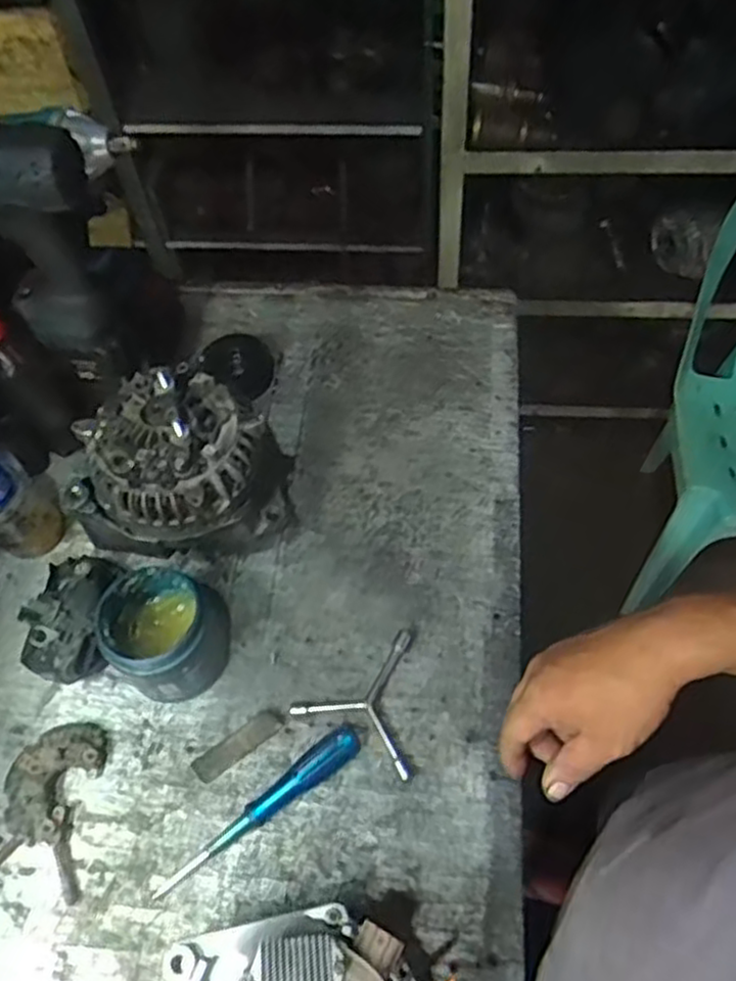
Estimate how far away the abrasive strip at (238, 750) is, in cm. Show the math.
Edges: (196, 776), (281, 714)
Real span across the view: about 9.1 cm
Span in pixels = sqrt((281 - 196)^2 + (776 - 714)^2) = 105 px
Focal length: about 750 px
Depth = focal length * real span / span in pixels = 750 * 9.1 / 105 = 65.0 cm
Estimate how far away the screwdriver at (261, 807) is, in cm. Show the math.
Edges: (153, 900), (357, 730)
Real span across the view: about 21.8 cm
Span in pixels = sqrt((357 - 153)^2 + (900 - 730)^2) = 266 px
Depth = focal length * real span / span in pixels = 750 * 21.8 / 266 = 61.5 cm
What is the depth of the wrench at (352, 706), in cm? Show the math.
Edges: (403, 629), (403, 782)
Real span across the view: about 13.6 cm
Span in pixels = 782 - 629 = 153 px
Depth = focal length * real span / span in pixels = 750 * 13.6 / 153 = 66.7 cm
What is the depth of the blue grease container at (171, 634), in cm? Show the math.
Edges: (95, 634), (231, 634)
Real span across the view: about 12.0 cm
Span in pixels = 231 - 95 = 136 px
Depth = focal length * real span / span in pixels = 750 * 12.0 / 136 = 66.2 cm
